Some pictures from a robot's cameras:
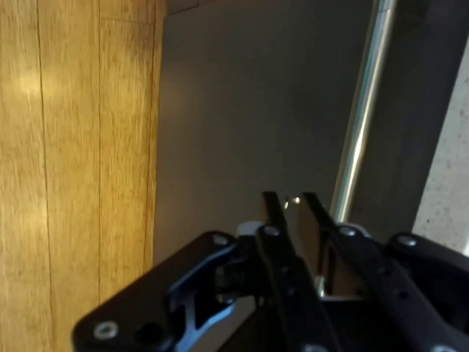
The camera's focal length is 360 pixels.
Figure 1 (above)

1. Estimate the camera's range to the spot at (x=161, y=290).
The camera depth at the spot at (x=161, y=290) is 95 mm.
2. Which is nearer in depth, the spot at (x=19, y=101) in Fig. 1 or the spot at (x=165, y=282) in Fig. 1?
When the spot at (x=19, y=101) in Fig. 1 and the spot at (x=165, y=282) in Fig. 1 are compared by distance to the camera, the closer is the spot at (x=165, y=282) in Fig. 1.
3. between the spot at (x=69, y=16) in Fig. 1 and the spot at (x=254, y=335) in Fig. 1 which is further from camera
Of the spot at (x=69, y=16) in Fig. 1 and the spot at (x=254, y=335) in Fig. 1, the more remote from the camera is the spot at (x=69, y=16) in Fig. 1.
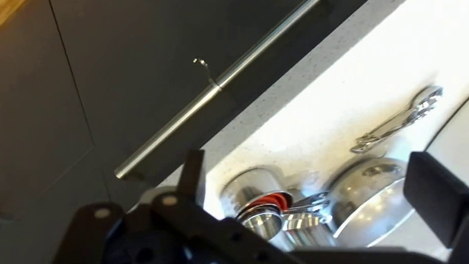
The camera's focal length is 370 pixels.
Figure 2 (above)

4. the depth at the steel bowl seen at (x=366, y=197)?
The estimated depth of the steel bowl seen at (x=366, y=197) from the camera is 524 mm.
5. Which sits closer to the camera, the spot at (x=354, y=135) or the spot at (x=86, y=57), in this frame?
Of the spot at (x=354, y=135) and the spot at (x=86, y=57), the shallower in depth is the spot at (x=354, y=135).
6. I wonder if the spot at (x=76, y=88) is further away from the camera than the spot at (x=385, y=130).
yes
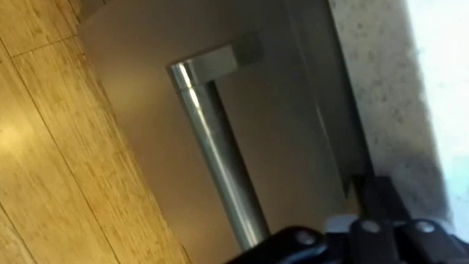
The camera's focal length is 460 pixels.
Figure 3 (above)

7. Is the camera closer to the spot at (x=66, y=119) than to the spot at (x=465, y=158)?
no
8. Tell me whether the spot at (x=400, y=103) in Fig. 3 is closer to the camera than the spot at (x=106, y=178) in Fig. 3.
yes
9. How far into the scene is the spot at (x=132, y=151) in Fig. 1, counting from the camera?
The spot at (x=132, y=151) in Fig. 1 is at a depth of 1025 mm.
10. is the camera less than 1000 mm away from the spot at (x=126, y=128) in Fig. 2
yes
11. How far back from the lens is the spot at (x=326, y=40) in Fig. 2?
Along the camera's viewing axis, the spot at (x=326, y=40) in Fig. 2 is 418 mm out.
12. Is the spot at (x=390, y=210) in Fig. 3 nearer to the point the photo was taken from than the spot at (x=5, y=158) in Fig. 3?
yes
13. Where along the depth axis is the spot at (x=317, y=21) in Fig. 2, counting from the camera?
Along the camera's viewing axis, the spot at (x=317, y=21) in Fig. 2 is 445 mm out.
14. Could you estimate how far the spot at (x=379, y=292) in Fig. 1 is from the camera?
The spot at (x=379, y=292) in Fig. 1 has a depth from the camera of 90 mm.
